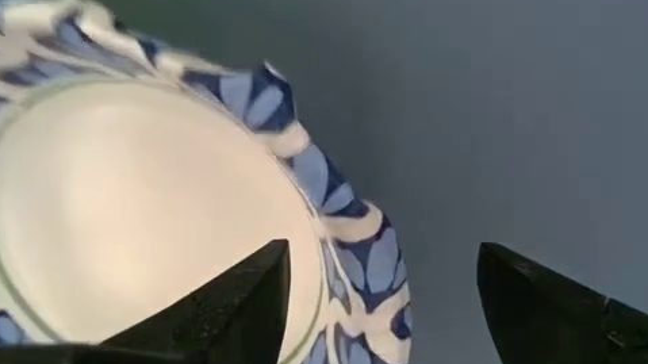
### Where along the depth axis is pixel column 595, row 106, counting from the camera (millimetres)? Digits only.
132

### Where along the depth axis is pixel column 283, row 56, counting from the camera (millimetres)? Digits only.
151

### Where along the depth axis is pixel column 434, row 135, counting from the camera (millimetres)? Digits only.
145

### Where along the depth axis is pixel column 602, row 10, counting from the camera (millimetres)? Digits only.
125

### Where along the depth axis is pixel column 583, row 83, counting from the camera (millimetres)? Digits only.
131

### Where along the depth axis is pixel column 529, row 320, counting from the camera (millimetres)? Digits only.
80

